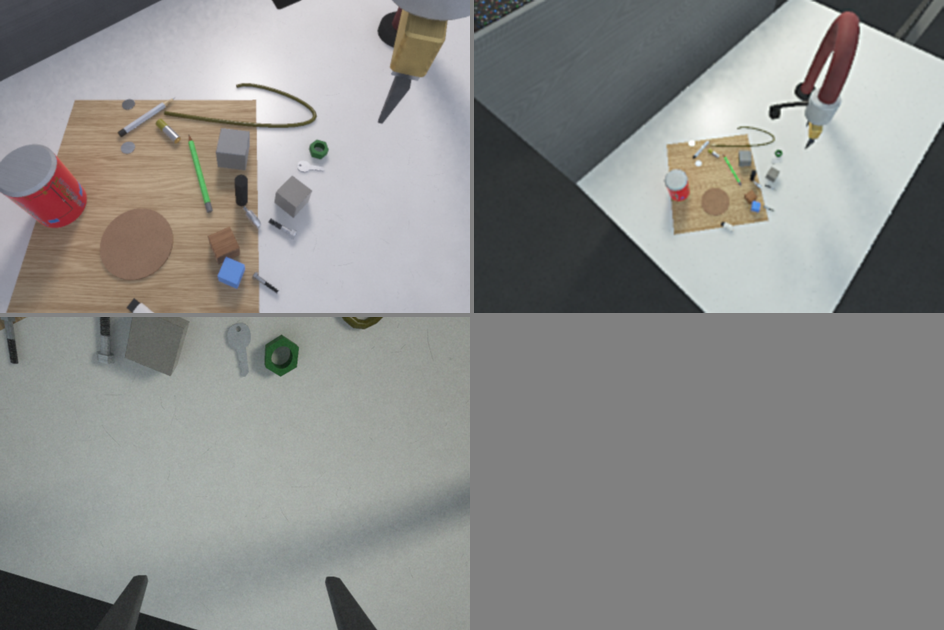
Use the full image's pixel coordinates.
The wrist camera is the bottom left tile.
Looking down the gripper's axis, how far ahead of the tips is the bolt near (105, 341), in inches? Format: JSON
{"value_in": 7.3}
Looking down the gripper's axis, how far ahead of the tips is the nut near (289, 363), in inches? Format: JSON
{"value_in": 7.4}
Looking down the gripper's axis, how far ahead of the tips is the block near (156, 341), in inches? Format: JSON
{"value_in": 6.3}
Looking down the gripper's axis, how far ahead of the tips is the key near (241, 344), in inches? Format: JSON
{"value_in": 7.6}
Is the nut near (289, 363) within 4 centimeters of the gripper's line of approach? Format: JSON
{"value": false}
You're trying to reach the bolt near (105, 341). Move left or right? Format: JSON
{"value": "left"}
